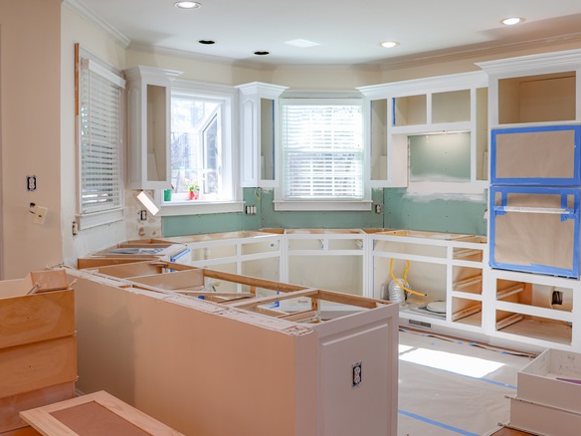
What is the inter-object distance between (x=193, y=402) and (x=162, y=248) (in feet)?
8.10

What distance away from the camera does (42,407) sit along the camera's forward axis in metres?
2.52

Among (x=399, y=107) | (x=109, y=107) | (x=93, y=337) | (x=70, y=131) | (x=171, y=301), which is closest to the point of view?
(x=171, y=301)

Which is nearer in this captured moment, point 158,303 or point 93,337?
point 158,303

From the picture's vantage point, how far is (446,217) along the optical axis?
5.68 metres

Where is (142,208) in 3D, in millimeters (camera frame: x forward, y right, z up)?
(5325, -1309, 84)

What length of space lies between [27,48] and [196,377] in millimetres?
2428

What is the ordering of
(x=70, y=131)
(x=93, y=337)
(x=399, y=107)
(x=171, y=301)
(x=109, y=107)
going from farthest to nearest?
(x=399, y=107)
(x=109, y=107)
(x=70, y=131)
(x=93, y=337)
(x=171, y=301)

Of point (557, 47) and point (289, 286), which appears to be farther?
point (557, 47)

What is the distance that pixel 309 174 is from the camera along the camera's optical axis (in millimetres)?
6191

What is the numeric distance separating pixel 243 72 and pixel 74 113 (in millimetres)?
2334

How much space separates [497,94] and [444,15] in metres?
0.89

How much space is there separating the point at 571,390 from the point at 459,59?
11.8 feet

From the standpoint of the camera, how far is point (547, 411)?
2836mm

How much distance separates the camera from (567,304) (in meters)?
5.10

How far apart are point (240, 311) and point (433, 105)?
3770mm

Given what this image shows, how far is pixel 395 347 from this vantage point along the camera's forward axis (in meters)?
2.45

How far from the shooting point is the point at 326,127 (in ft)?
20.1

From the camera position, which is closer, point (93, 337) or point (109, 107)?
point (93, 337)

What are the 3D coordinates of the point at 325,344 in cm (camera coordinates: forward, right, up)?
(210, 13, -45)

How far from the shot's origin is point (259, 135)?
5881mm

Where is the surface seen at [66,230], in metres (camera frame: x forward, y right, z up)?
(3.93, -1.46, -0.08)

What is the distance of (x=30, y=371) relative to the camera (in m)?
2.56
